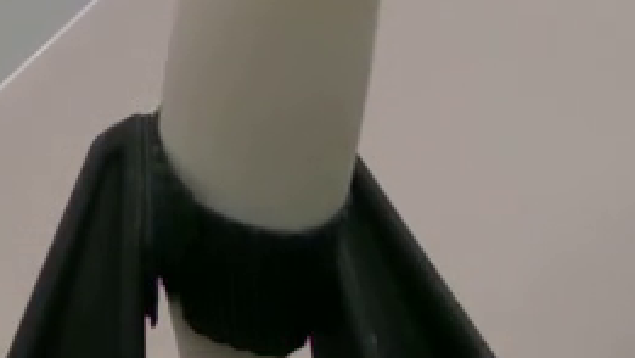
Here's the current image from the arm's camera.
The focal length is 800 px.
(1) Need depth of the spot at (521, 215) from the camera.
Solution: About 0.537 m from the camera.
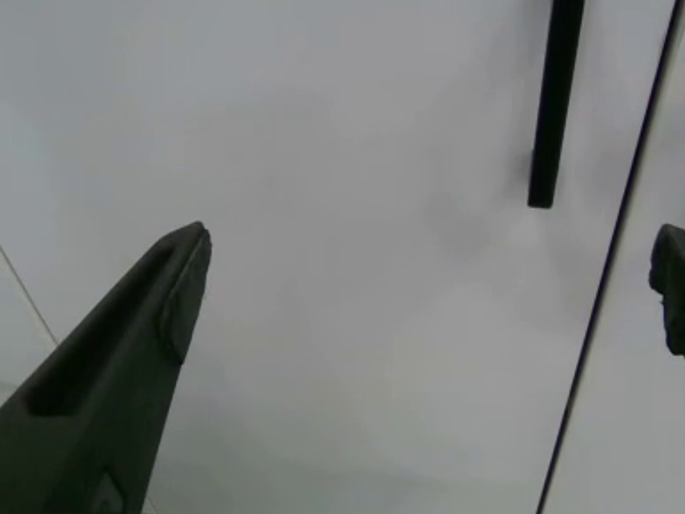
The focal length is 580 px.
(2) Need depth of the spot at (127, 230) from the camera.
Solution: About 0.357 m from the camera.
